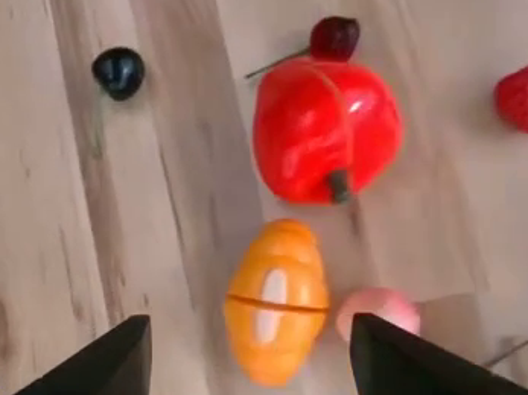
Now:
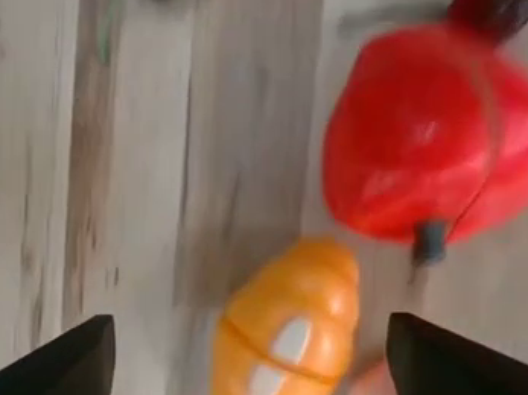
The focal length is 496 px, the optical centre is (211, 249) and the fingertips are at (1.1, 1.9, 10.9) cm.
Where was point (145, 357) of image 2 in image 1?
[183, 354]
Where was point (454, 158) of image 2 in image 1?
[327, 128]
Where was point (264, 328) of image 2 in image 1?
[253, 286]
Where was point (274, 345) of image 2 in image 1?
[263, 294]
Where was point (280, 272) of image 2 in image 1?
[255, 249]
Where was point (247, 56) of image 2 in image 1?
[193, 119]
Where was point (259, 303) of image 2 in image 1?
[246, 272]
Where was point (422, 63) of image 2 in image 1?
[293, 81]
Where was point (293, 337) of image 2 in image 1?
[275, 283]
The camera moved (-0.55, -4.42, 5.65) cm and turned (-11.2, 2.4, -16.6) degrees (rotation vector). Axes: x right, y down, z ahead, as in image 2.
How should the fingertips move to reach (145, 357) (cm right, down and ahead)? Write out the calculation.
Same point in image 1: (183, 354)
Lens distortion: small
Without the rotation = (183, 354) rotated by (11.2, -2.4, 16.6) degrees = (148, 242)
Parallax in y = 242 - 357 = -115 px
Pixels from centre = 242 - 249 = -7 px
Depth = (focal length × move down - pixels from centre × move ahead) / parallax = (496 × (-4.42) - (-7) × 5.65) / (-115) = (-2192.32 - (-39.55)) / (-115) = -2152.77 / (-115) = 18.7 cm
Right of the camera = (x - centre x) × depth / focal length = (145 - 211) × 18.7 / 496 = -2.5 cm
Down from the camera = (y - centre y) × depth / focal length = (357 - 249) × 18.7 / 496 = 4.1 cm
From the fingertips = (right, down, depth) - fingertips = (-2.5, 4.1, 18.7) - (1.1, 1.9, 10.9) = (-3.6, 2.2, 7.8) cm
Between the fingers? no
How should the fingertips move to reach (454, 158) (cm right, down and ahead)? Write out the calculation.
Same point in image 1: (327, 128)
Lens distortion: small
Without the rotation = (327, 128) rotated by (11.2, -2.4, 16.6) degrees = (358, 61)
Parallax in y = 61 - 158 = -97 px
Pixels from centre = 61 - 249 = -188 px
Depth = (focal length × move down - pixels from centre × move ahead) / parallax = (496 × (-4.42) - (-188) × 5.65) / (-97) = (-2192.32 - (-1062.2)) / (-97) = -1130.12 / (-97) = 11.7 cm
Right of the camera = (x - centre x) × depth / focal length = (454 - 211) × 11.7 / 496 = 5.7 cm
Down from the camera = (y - centre y) × depth / focal length = (158 - 249) × 11.7 / 496 = -2.1 cm
From the fingertips = (right, down, depth) - fingertips = (5.7, -2.1, 11.7) - (1.1, 1.9, 10.9) = (4.6, -4.0, 0.8) cm
Between the fingers? no
